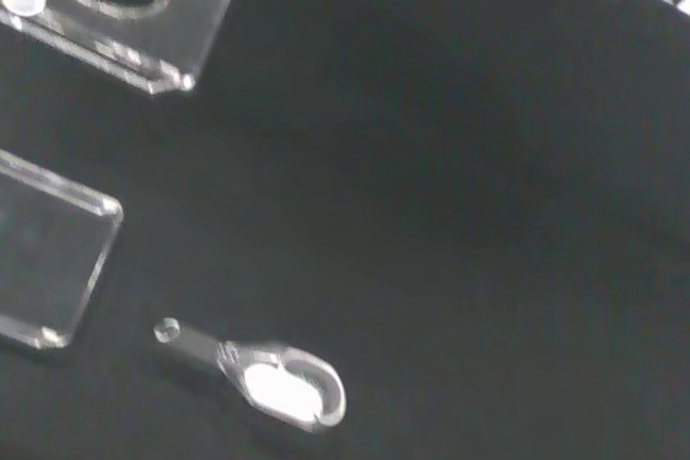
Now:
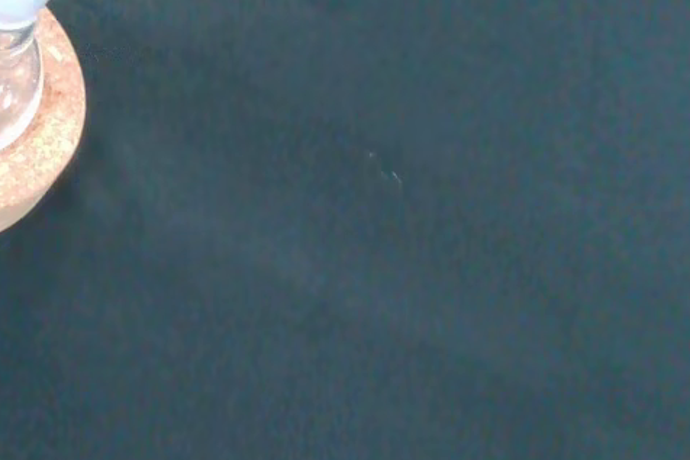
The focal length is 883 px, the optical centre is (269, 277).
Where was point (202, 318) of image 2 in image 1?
out of view
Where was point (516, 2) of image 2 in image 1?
[469, 431]
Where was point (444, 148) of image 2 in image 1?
out of view
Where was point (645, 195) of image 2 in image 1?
out of view
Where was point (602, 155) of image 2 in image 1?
out of view
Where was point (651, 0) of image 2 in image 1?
[589, 405]
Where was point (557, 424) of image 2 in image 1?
out of view
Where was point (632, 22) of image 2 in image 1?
[573, 428]
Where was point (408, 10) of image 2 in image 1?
[378, 457]
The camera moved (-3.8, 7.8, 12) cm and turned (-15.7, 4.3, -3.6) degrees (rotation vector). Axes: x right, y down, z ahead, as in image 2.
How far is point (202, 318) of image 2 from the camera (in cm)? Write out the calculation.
Same point in image 1: out of view, so can't triangulate
Depth by eye ≈ 28.9 cm
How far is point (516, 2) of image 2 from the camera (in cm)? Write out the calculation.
Same point in image 1: (469, 431)
Lens distortion: small
Without the rotation = (469, 431) rotated by (15.7, -4.3, 3.6) degrees = (396, 197)
Shift in y = 197 − 2 = 195 px
Pixels from centre = 197 − 277 = -80 px
Depth = (focal length × move down − pixels from centre × move ahead) / shift = (883 × 7.8 − (-80) × 12) / 195 = (6887.4 − (-960)) / 195 = 7847.4 / 195 = 40.2 cm
